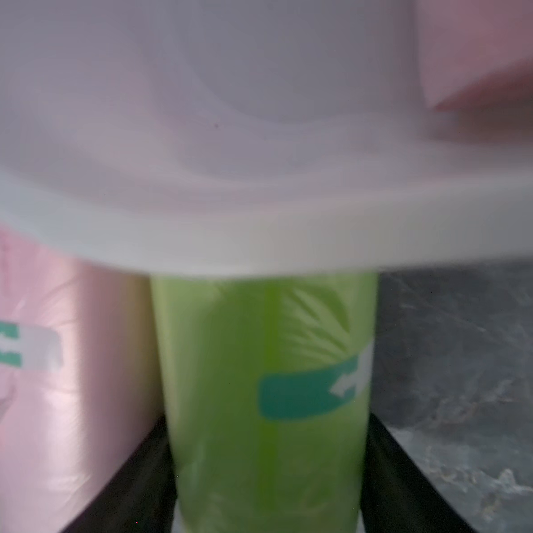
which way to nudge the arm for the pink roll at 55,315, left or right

left

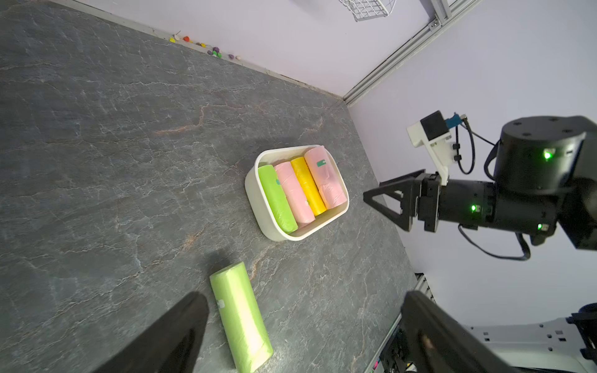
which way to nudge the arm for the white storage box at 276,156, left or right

left

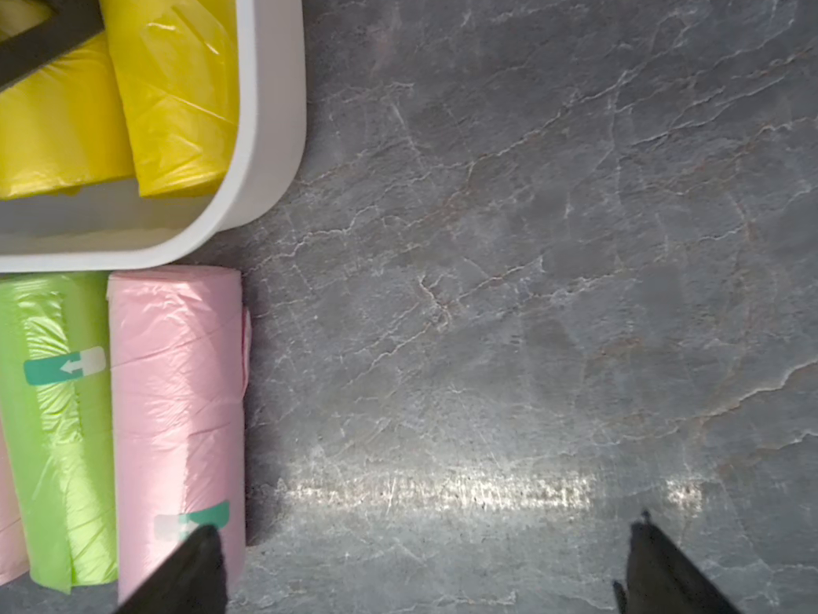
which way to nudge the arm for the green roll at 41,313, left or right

left

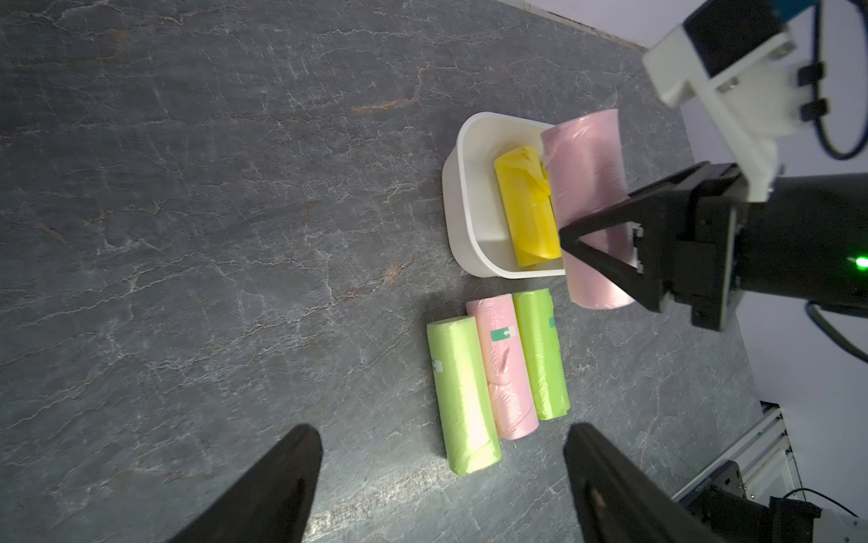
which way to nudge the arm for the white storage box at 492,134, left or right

right

